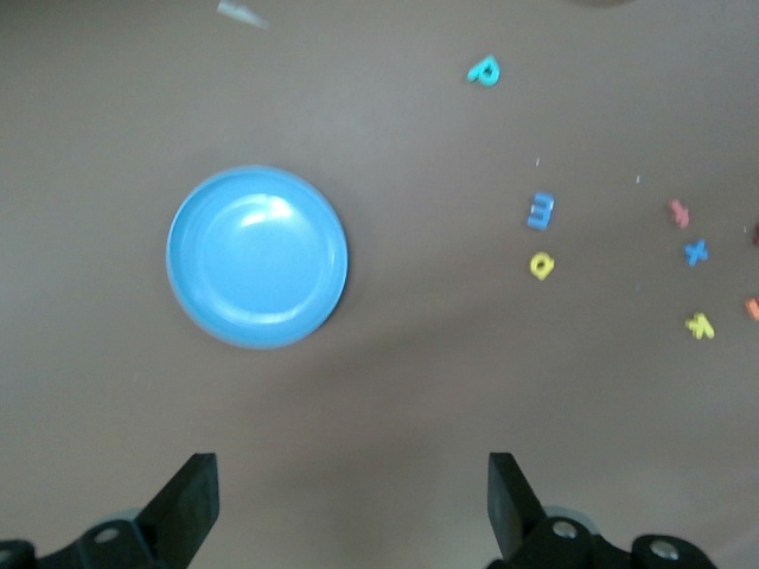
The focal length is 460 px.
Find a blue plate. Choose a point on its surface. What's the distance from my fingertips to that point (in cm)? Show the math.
Where the fingertips would meet: at (354, 463), depth ≈ 16.4 cm
Blue plate: at (256, 248), depth ≈ 52.2 cm
Ahead = object depth - fingertip depth = 52.2 - 16.4 = 35.8 cm
Right of the fingertips ≈ -13.3 cm
Down from the fingertips ≈ -10.9 cm
Straight-line distance = √(ahead² + right² + down²) = √(35.8² + (-13.3)² + (-10.9)²) = 39.7 cm
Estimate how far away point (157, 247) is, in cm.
52.1
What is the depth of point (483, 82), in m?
0.501
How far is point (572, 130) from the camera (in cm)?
51.8
